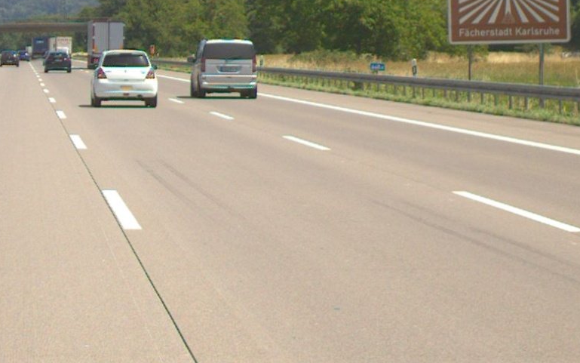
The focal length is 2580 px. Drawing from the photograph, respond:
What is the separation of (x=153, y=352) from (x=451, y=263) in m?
5.92

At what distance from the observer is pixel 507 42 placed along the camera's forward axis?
77265 millimetres

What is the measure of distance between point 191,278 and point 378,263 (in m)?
2.00

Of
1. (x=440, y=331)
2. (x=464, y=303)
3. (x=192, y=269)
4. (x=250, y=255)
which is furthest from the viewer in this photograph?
(x=250, y=255)

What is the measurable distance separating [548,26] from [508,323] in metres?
63.3

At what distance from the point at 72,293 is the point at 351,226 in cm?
657

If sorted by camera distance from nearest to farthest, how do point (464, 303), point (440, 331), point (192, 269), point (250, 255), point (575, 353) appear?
point (575, 353)
point (440, 331)
point (464, 303)
point (192, 269)
point (250, 255)

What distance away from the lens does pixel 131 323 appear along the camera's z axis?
14487 millimetres

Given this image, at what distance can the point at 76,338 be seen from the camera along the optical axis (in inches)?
541

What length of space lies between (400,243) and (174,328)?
21.4 feet

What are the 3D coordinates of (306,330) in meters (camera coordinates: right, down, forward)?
(0.09, 0.81, 14.30)

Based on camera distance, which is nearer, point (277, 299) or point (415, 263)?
point (277, 299)

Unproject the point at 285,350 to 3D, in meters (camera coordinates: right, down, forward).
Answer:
(-0.02, 0.86, 13.35)

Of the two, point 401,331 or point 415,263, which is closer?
point 401,331

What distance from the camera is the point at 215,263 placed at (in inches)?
727

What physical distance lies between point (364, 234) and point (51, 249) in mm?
3237

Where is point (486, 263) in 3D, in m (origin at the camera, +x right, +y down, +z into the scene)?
(1.43, 0.60, 19.04)

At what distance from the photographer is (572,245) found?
67.5 ft

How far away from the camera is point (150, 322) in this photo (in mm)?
14538

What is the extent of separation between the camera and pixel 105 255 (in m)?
19.2

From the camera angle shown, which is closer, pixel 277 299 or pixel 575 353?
pixel 575 353

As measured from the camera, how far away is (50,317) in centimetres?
1482

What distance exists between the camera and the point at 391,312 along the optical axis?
15.3 meters
